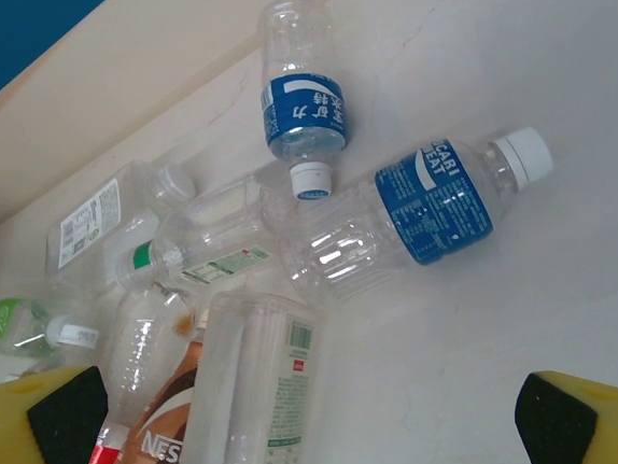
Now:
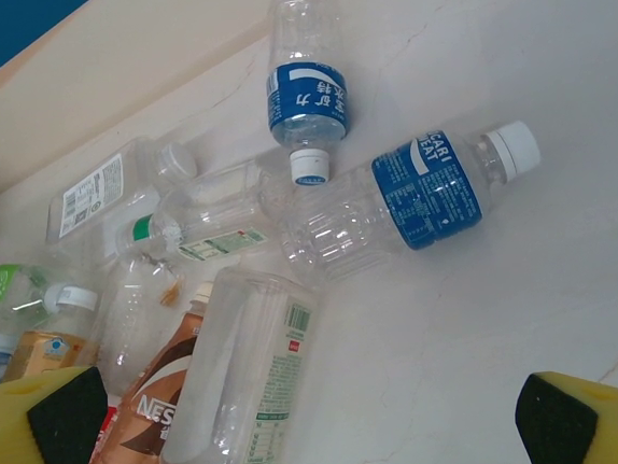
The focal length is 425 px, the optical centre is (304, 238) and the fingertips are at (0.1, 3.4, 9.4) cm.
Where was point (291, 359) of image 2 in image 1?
[297, 379]
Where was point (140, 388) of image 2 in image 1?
[144, 423]
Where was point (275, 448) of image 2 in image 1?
out of view
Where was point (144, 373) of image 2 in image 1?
[149, 407]
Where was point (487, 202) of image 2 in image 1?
[498, 211]
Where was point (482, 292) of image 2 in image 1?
[499, 305]
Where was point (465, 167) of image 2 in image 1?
[474, 178]
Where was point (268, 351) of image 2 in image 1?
[272, 374]
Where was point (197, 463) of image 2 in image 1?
out of view
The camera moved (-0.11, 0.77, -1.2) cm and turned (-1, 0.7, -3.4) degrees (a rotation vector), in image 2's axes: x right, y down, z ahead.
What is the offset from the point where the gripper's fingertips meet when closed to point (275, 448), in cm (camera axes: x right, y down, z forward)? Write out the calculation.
In image 1: out of view, so can't triangulate
Depth by eye ~ 25.3 cm
Right of the camera = (x - centre x) * depth / focal length = (275 - 304) * 25.3 / 425 = -1.7 cm
Down from the camera = (y - centre y) * depth / focal length = (448 - 238) * 25.3 / 425 = 12.5 cm
Offset = (right, down, depth) - fingertips = (-1.7, 12.5, 25.3) - (0.1, 3.4, 9.4) = (-1.8, 9.1, 15.9) cm
Would the fingertips close on that exact spot? no
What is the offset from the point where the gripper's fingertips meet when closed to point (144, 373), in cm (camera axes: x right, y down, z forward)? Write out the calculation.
In image 1: (149, 407)
Lens distortion: small
Without the rotation = (149, 407) rotated by (1, -0.7, 3.4) degrees = (135, 390)
Disparity in y = 390 - 373 = 17 px
Pixels from centre = 390 - 238 = 152 px
Depth = (focal length * move down - pixels from centre * move ahead) / disparity = (425 * 0.77 - 152 * (-1.2)) / 17 = (327.25 - (-182.4)) / 17 = 509.65 / 17 = 30.0 cm
Right of the camera = (x - centre x) * depth / focal length = (144 - 304) * 30.0 / 425 = -11.3 cm
Down from the camera = (y - centre y) * depth / focal length = (373 - 238) * 30.0 / 425 = 9.5 cm
Offset = (right, down, depth) - fingertips = (-11.3, 9.5, 30.0) - (0.1, 3.4, 9.4) = (-11.4, 6.1, 20.6) cm
Would the fingertips close on that exact spot? no
